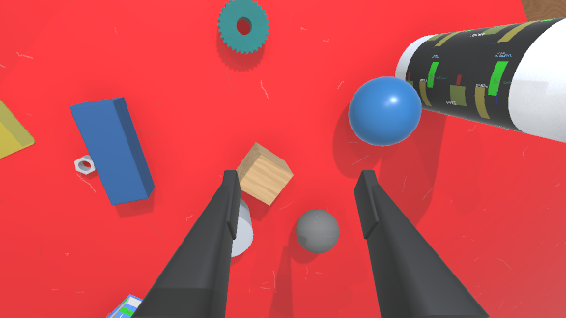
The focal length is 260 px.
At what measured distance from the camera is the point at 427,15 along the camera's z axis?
0.225m

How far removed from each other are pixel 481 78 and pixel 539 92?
1.30 inches

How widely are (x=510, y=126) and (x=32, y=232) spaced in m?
0.366

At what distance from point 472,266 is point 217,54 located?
426mm

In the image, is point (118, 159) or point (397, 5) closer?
point (118, 159)

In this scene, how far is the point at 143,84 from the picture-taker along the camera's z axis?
196 millimetres

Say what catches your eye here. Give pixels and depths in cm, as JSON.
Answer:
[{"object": "bottle", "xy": [508, 76], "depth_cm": 14.3}, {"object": "ball", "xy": [384, 111], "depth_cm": 18.9}, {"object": "nut", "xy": [81, 166], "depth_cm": 20.3}, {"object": "block", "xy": [114, 149], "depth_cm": 18.5}, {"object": "cube", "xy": [263, 174], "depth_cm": 20.6}, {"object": "gear", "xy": [244, 14], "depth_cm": 18.2}]

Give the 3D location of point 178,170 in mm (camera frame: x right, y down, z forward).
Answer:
(-93, 10, 225)

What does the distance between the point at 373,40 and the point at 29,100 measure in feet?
0.885

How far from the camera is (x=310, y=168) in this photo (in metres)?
0.252

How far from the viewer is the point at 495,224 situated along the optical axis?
0.341 m

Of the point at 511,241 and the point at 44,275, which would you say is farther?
the point at 511,241

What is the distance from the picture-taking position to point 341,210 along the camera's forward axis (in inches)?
10.94

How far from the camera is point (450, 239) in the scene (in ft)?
1.088

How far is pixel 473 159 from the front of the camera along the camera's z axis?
29.3cm

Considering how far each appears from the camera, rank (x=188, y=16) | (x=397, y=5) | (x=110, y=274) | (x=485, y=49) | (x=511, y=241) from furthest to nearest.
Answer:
(x=511, y=241), (x=110, y=274), (x=397, y=5), (x=188, y=16), (x=485, y=49)

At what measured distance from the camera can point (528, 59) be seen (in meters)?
0.135

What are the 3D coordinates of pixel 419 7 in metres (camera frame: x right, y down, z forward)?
(0.116, -0.129, 0.221)
